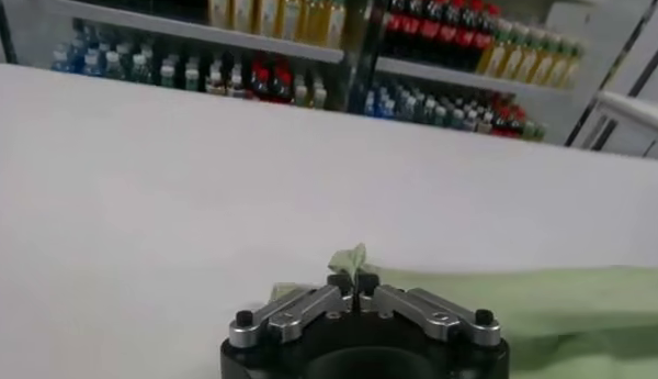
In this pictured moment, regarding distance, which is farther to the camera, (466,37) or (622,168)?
(466,37)

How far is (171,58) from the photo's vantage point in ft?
4.005

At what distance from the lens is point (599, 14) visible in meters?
1.390

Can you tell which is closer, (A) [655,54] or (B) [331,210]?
(B) [331,210]

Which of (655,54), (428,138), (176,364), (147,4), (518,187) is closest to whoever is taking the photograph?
(176,364)

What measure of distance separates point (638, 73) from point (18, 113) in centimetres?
302.1

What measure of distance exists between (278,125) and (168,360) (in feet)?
1.071

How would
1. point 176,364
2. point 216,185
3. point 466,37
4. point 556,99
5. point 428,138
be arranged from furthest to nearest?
1. point 556,99
2. point 466,37
3. point 428,138
4. point 216,185
5. point 176,364

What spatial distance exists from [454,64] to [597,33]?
0.599m

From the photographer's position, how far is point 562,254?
0.389m

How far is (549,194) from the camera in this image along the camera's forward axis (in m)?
0.502

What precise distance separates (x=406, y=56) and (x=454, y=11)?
21.3cm

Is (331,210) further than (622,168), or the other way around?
(622,168)

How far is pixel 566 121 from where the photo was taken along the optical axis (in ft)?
4.948

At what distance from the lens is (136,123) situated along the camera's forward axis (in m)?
0.403

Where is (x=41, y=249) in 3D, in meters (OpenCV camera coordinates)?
(-0.199, 0.042, 0.248)

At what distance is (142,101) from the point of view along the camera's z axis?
17.61 inches

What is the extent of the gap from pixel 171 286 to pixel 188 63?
115.2cm

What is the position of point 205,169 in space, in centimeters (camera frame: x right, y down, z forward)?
(-12.5, -2.0, 36.6)

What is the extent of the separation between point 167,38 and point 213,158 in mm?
1139

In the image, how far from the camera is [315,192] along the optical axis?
37.6cm

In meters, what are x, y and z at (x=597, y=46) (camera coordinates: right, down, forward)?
(1.038, -0.551, 1.386)

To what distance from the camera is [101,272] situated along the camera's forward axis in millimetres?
244
